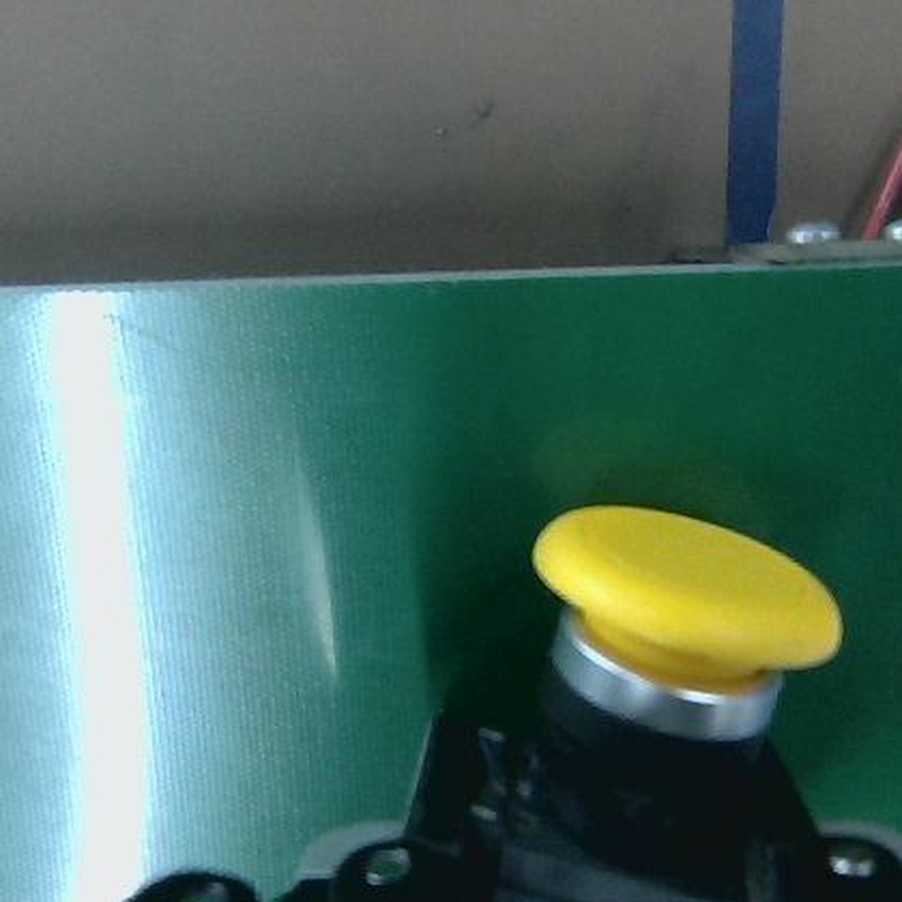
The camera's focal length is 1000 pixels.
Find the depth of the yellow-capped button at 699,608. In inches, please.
5.2 in
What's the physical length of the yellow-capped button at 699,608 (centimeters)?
4.3 cm
